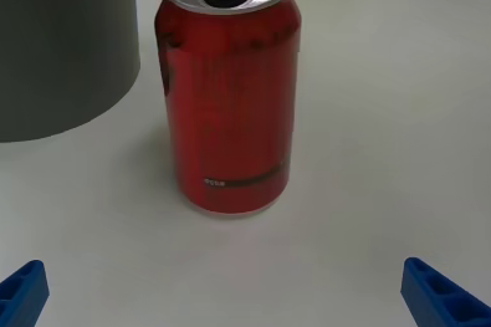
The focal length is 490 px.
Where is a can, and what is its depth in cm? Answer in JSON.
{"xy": [229, 50], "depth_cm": 19.9}
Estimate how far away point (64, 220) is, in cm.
27.9
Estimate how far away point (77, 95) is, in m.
0.32
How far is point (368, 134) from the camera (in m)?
0.33
